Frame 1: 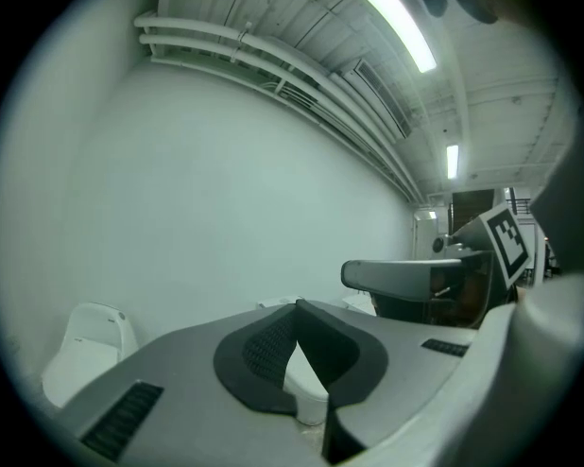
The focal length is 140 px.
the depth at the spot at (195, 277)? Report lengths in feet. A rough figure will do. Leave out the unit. 3
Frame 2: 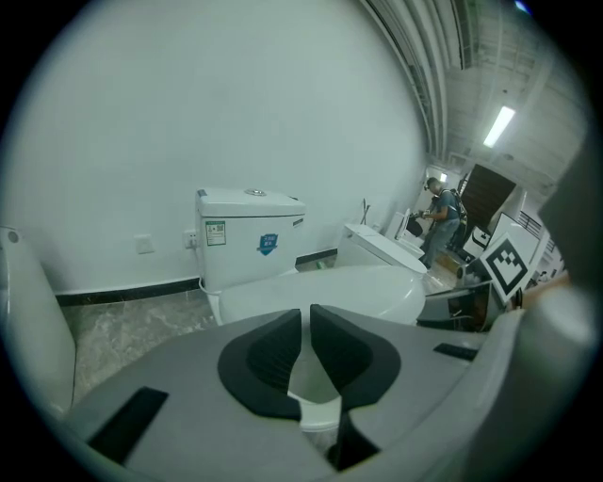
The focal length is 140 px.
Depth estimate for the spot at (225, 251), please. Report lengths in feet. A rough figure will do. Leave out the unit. 1
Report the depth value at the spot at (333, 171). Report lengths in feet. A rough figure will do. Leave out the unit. 3
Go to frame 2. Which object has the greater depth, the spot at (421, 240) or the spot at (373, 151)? spot at (421, 240)
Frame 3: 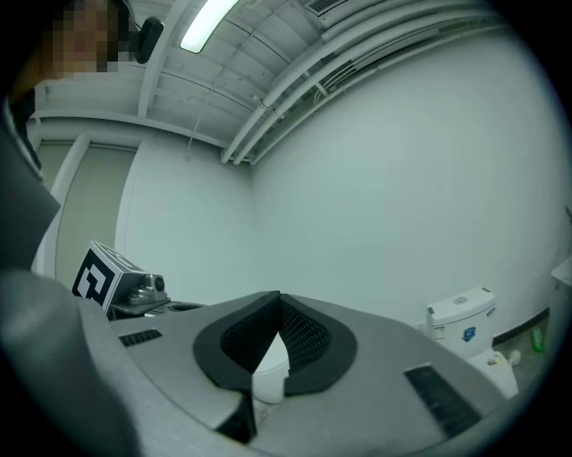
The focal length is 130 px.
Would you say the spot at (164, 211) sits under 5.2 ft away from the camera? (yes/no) Yes.
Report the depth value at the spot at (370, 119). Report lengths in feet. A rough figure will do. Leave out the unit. 3
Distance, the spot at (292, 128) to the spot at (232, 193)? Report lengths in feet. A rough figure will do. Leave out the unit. 3
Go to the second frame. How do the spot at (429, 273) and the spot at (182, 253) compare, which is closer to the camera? spot at (182, 253)
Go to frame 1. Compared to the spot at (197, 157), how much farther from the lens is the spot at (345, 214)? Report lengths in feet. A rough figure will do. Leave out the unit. 3
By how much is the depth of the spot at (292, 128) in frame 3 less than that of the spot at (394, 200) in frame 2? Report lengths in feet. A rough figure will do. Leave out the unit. 3
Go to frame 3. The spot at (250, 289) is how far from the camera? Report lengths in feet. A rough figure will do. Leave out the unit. 4
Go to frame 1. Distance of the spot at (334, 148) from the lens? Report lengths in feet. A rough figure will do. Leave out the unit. 5
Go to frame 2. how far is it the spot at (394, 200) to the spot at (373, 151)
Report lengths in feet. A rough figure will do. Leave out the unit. 5
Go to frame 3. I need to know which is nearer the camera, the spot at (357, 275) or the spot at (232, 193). spot at (357, 275)
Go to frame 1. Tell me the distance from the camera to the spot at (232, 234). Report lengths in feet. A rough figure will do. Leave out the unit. 3
